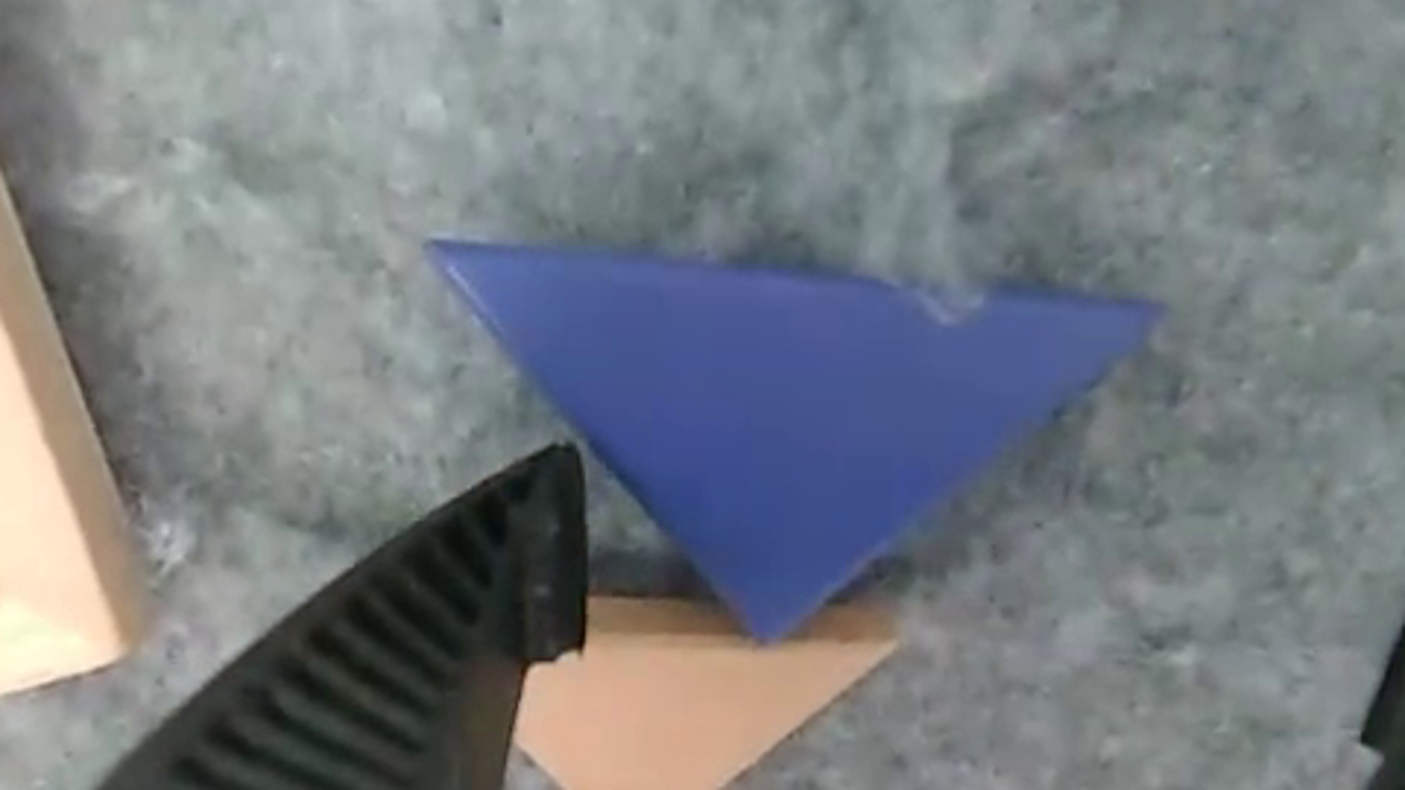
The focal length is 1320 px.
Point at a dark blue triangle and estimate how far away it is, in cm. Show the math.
Location: (785, 416)
Endpoints: (762, 636), (796, 272)
Apparent span = √((796 - 762)² + (636 - 272)²) = 366 px
True span ≈ 3.4 cm
Distance = focal length × true span / apparent span = 1320 × 3.4 / 366 = 12.3 cm
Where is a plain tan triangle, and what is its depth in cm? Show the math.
Location: (642, 724)
Endpoints: (641, 601), (763, 754)
Apparent span = √((763 - 641)² + (754 - 601)²) = 196 px
True span ≈ 1.9 cm
Distance = focal length × true span / apparent span = 1320 × 1.9 / 196 = 12.8 cm
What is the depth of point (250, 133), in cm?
12.3
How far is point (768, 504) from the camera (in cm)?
12.0
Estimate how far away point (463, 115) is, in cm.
12.3
